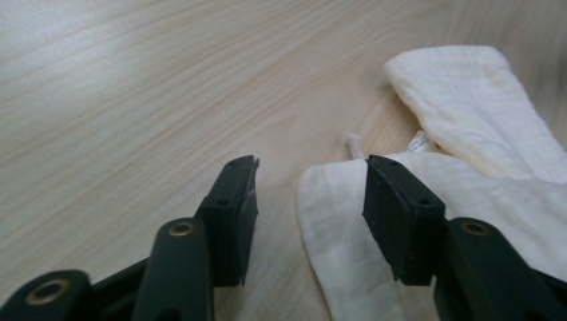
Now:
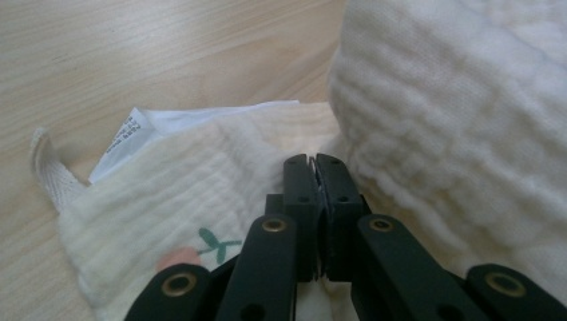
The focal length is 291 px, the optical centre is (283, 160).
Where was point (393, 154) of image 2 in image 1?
moved
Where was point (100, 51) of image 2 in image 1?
out of view
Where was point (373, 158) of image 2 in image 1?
moved
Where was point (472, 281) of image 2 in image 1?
on the gripper
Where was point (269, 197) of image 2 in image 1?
moved
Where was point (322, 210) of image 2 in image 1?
on the gripper
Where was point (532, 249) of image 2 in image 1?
out of view
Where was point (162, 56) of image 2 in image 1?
out of view
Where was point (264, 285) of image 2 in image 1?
on the gripper
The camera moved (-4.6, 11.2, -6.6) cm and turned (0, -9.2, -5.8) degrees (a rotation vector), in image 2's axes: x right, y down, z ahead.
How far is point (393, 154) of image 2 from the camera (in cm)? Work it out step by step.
Same point in image 1: it moved, so can't triangulate
Estimated depth ≈ 8.2 cm
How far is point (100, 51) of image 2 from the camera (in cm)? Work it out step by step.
Same point in image 1: out of view, so can't triangulate
Estimated depth ≈ 14.2 cm
